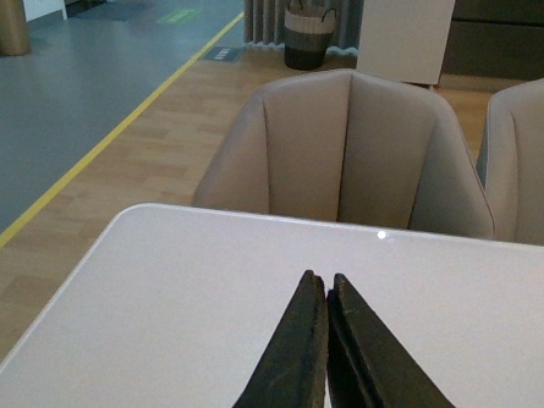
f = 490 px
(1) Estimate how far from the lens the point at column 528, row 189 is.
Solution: Somewhere near 0.80 m.
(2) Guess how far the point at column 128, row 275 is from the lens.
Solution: It's about 0.66 m away.
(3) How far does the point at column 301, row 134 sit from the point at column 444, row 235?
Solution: Straight line: 0.28 m.
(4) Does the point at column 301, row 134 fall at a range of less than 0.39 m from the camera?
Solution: No
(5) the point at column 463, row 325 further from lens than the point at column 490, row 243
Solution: No
